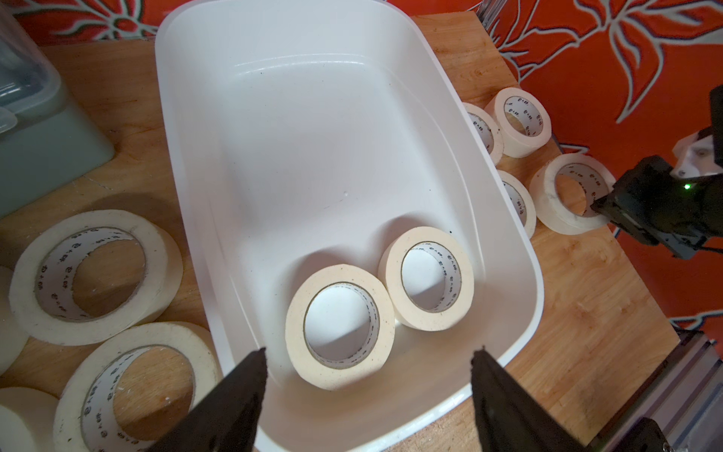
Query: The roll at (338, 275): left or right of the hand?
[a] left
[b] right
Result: a
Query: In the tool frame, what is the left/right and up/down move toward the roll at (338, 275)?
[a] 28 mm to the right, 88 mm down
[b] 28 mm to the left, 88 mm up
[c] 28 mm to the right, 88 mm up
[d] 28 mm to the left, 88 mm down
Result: d
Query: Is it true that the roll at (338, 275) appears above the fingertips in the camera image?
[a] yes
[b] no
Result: a
